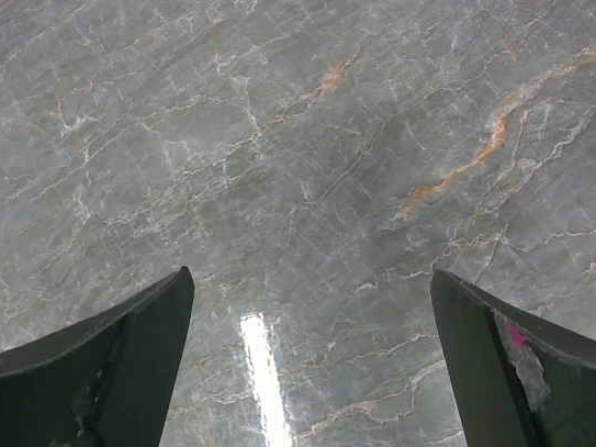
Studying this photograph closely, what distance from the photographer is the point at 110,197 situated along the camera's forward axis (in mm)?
325

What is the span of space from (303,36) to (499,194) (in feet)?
0.559

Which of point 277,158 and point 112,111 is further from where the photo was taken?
point 112,111

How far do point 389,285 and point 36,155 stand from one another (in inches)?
11.48

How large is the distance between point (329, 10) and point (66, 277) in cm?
27.4

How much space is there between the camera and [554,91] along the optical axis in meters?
0.252

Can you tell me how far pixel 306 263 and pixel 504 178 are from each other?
134 mm

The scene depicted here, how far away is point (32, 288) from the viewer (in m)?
0.334

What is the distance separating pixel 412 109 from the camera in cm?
27.4

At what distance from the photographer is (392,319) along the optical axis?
10.34 inches

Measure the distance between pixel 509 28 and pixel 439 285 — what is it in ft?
0.682

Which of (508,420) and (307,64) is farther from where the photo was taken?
(307,64)

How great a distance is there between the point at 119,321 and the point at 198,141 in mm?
228

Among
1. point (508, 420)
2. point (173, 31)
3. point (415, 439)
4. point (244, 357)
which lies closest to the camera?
point (508, 420)

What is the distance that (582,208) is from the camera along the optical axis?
0.242 metres

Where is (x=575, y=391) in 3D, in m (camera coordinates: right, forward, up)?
(0.044, 0.066, -0.027)

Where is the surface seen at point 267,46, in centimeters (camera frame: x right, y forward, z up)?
(-2.2, 30.5, 12.6)

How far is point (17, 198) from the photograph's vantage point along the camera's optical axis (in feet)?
1.138

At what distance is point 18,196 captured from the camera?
0.347 m

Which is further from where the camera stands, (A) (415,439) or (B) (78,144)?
(B) (78,144)

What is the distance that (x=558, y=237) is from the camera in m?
0.243

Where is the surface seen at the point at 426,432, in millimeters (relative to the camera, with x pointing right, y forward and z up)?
(76, 250, -124)

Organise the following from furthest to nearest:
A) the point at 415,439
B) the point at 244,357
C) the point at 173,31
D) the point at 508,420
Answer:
the point at 173,31, the point at 244,357, the point at 415,439, the point at 508,420
